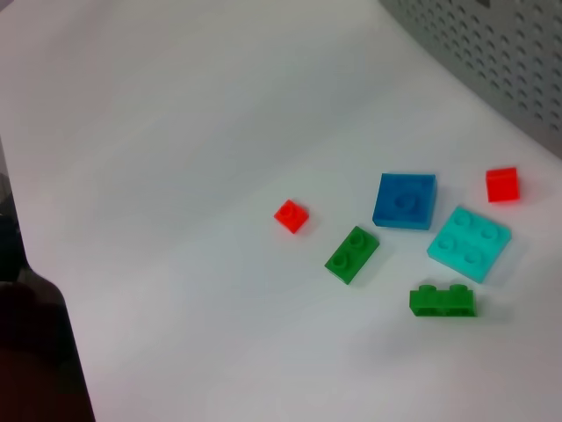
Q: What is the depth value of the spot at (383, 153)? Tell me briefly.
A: 34.0 cm from the camera.
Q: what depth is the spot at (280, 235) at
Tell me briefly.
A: About 34.7 cm from the camera.
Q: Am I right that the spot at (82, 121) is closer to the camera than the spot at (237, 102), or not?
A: nope
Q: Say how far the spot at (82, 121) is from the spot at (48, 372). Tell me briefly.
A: Estimated: 84.0 cm.
